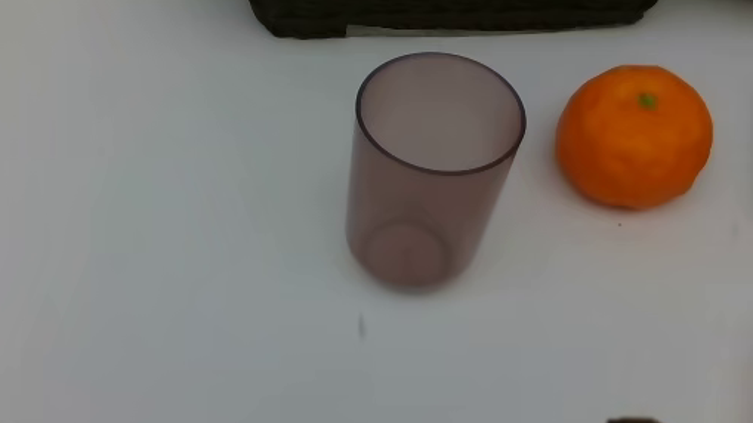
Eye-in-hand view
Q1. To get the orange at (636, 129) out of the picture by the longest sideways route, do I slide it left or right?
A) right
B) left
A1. B

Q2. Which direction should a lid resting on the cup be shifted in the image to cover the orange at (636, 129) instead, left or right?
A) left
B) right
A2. B

